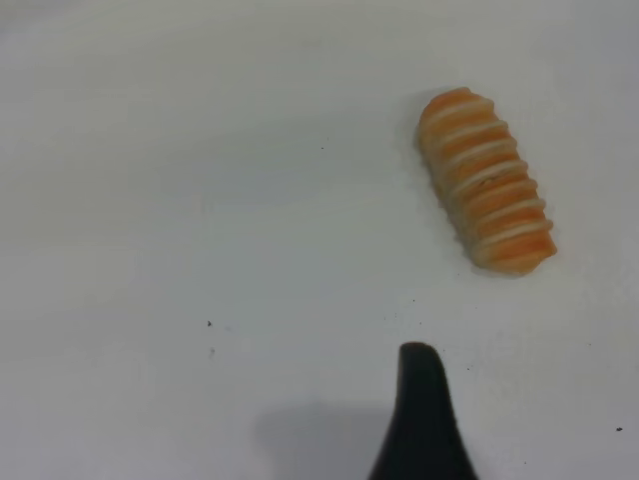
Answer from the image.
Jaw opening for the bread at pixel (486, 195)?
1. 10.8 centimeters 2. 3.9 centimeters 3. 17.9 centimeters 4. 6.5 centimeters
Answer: 4. 6.5 centimeters
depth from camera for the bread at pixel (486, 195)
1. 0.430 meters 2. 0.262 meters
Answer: 1. 0.430 meters
